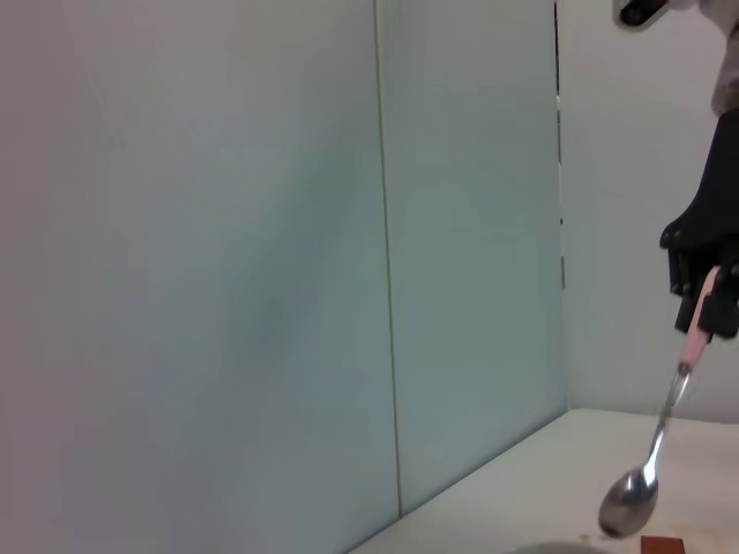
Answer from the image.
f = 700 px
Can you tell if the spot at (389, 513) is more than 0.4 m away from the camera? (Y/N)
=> Y.
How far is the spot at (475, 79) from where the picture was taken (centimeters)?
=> 68.7 cm.
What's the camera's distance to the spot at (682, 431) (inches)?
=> 31.8 in.
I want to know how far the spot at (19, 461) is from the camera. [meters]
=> 0.354 m.
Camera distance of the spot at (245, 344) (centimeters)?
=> 46.8 cm.
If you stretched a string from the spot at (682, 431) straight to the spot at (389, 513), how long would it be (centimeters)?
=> 39.6 cm.
